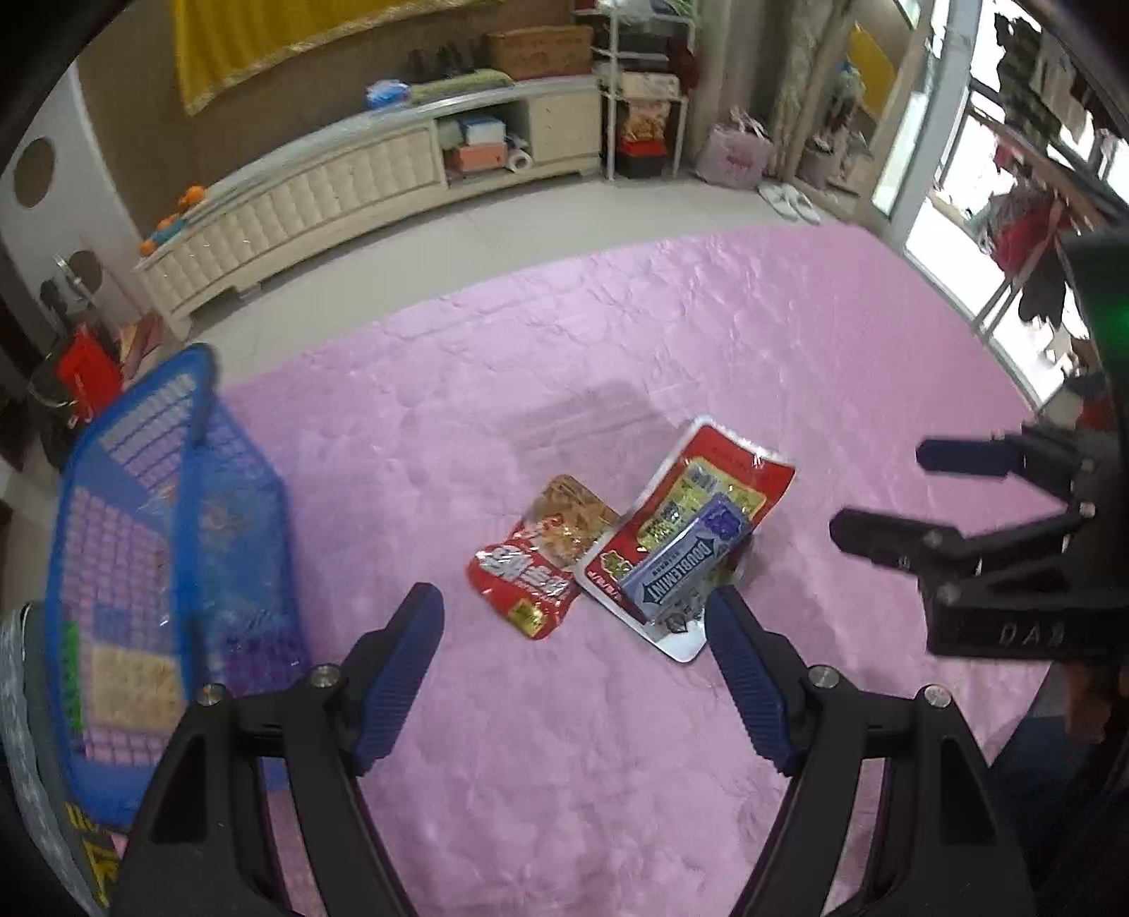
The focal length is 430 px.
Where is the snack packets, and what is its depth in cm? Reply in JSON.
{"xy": [636, 558], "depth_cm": 24.1}
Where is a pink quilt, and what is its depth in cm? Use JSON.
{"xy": [636, 741], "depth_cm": 19.3}
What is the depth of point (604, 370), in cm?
31.1
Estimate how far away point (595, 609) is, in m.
0.229
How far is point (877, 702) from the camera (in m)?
0.062
